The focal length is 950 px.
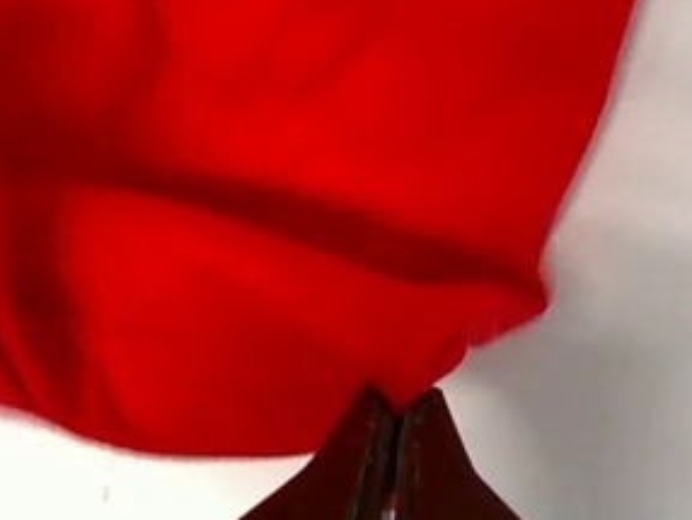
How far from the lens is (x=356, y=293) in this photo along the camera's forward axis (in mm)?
183

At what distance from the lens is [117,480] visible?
0.797 feet

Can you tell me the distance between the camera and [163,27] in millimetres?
187

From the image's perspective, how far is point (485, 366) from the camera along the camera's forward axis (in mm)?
195

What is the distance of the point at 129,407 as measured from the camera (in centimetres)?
21.9

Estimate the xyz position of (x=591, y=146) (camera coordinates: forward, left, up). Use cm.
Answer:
(17.0, -4.5, 2.1)

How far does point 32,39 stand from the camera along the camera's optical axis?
0.20m

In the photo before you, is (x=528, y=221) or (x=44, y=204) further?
(x=44, y=204)

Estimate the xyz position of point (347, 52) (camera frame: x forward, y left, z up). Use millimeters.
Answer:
(176, -1, 38)

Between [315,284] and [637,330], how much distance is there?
63 millimetres

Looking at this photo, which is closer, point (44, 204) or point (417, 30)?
point (417, 30)

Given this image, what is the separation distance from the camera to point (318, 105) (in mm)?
181

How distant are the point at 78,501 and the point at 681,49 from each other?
0.608 ft

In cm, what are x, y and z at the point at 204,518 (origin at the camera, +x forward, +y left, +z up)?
(23.9, 3.5, -6.5)

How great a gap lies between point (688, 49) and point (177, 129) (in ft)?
0.32

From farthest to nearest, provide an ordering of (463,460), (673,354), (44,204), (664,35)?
(44,204) → (673,354) → (664,35) → (463,460)

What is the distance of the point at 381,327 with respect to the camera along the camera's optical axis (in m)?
0.18

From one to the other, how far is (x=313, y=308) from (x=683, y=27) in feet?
0.28

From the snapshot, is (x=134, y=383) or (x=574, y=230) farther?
(x=134, y=383)

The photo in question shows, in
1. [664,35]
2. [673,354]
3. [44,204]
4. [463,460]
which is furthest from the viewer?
[44,204]

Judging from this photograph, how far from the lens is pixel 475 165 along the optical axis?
0.17m

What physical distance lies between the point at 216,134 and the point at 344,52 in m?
0.03

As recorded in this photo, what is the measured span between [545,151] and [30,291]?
0.12m
